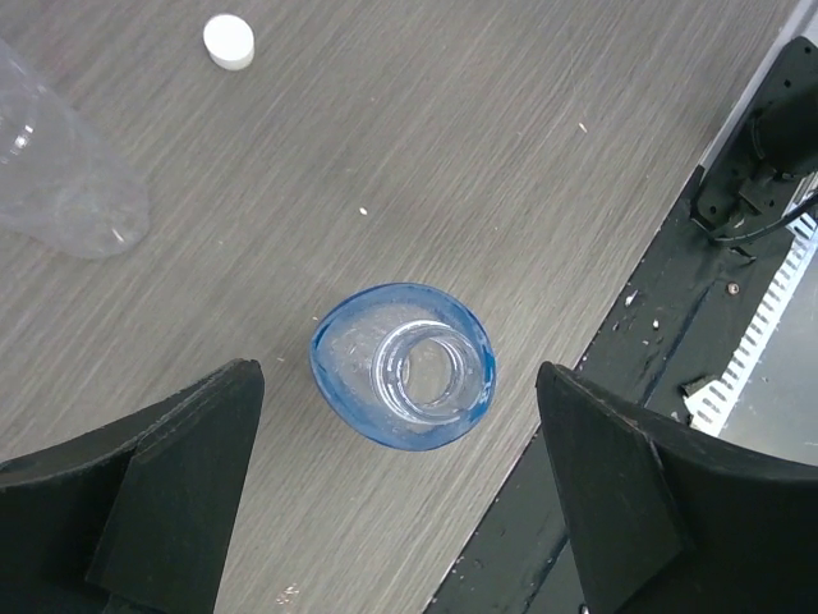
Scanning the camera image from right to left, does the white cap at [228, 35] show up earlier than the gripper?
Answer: No
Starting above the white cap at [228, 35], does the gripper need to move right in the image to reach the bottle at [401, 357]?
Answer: Yes
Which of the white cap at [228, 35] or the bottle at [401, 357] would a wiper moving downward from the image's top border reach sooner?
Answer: The white cap
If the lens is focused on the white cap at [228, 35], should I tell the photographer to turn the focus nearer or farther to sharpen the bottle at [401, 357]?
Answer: Nearer
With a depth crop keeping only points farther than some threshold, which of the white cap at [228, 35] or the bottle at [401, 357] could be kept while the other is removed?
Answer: The white cap
